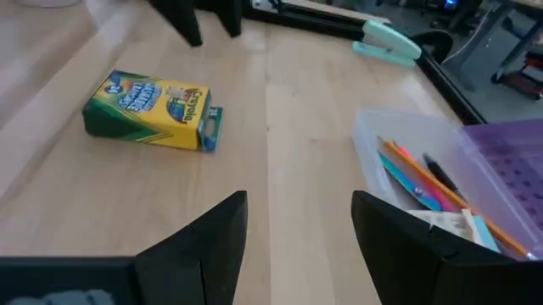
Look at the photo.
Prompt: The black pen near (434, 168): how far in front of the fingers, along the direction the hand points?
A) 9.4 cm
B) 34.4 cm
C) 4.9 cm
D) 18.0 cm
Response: D

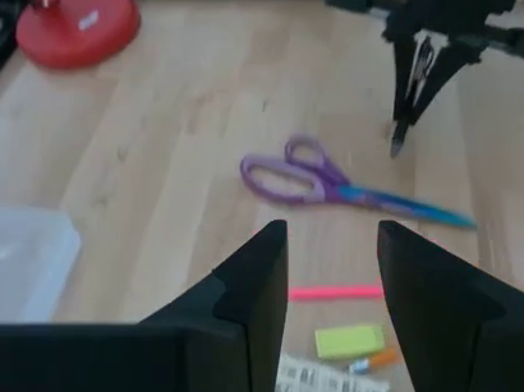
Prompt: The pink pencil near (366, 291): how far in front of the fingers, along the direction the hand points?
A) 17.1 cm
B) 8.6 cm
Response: A

